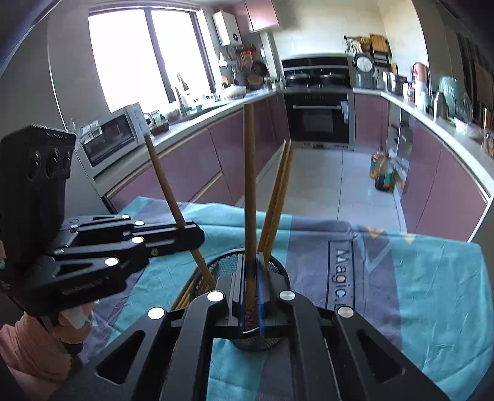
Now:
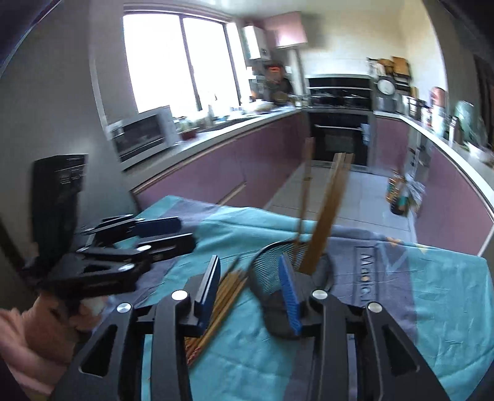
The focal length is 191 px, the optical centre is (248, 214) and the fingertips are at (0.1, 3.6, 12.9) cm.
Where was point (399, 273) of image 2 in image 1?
[381, 270]
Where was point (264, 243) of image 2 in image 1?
[230, 244]
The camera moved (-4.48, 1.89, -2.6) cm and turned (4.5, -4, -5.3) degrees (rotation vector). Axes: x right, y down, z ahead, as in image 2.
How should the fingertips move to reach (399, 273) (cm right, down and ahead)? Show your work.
In image 1: (381, 270)
Lens distortion: too large to triangulate
Estimated depth ≈ 21.7 cm
Right of the camera ≈ 23.7 cm
Down from the camera ≈ 9.3 cm
From the fingertips = (right, down, depth) - fingertips = (23.7, 9.3, 21.7) - (0.1, 3.6, 12.9) = (23.6, 5.7, 8.8) cm
If I closed now, would that point be between the fingertips? no
